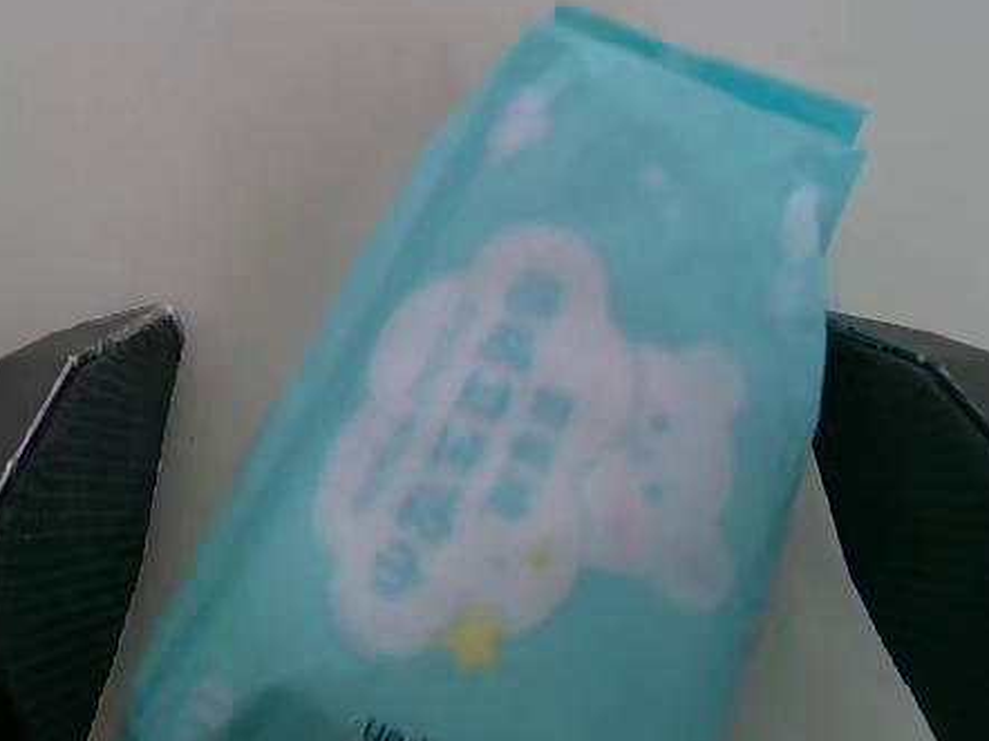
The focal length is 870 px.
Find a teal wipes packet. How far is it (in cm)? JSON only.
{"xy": [473, 596], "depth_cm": 7.1}
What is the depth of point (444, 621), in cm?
7.0
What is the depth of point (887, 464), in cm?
8.2
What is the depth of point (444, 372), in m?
0.080
